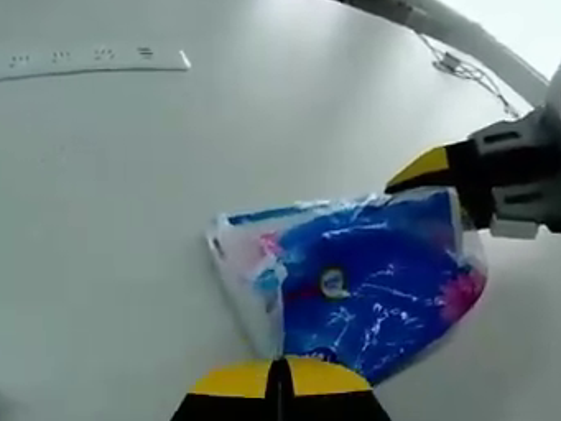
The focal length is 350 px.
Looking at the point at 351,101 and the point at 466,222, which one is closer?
the point at 466,222

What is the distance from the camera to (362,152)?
29.4 centimetres

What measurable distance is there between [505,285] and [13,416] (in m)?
0.327

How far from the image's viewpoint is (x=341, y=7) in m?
0.862

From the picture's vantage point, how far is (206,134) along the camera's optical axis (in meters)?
0.237

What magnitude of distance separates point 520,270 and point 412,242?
195 millimetres

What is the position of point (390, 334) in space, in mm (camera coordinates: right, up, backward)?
(48, -54, -139)

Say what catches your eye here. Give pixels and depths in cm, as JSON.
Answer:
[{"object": "white power strip", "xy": [38, 69], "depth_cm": 22.9}, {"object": "wide white table", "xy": [120, 185], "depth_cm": 18.0}]

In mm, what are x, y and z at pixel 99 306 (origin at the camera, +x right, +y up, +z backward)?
(-77, -41, -131)

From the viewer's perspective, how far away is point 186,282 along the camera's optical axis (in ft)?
0.511

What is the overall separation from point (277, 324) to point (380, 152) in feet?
0.726

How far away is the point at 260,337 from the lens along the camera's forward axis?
13.4cm

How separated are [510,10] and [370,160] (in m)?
2.222

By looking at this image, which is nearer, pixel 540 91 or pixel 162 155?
pixel 162 155

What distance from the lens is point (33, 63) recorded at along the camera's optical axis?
23.3 centimetres

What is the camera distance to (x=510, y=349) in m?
0.194

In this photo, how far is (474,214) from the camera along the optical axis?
0.622ft

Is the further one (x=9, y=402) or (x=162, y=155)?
(x=162, y=155)
